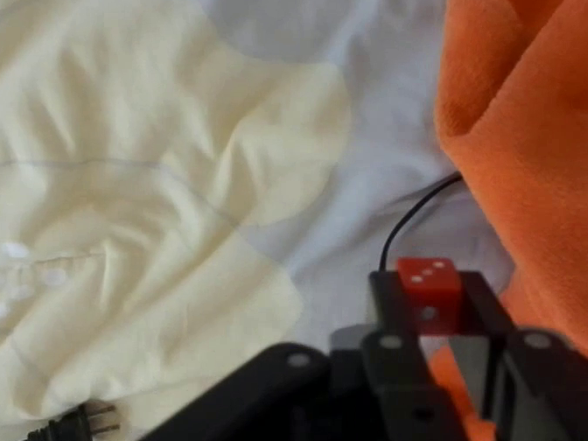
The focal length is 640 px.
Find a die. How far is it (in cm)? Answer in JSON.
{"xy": [430, 296], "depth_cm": 15.3}
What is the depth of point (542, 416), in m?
0.10
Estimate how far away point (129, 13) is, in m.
0.33
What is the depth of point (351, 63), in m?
0.34
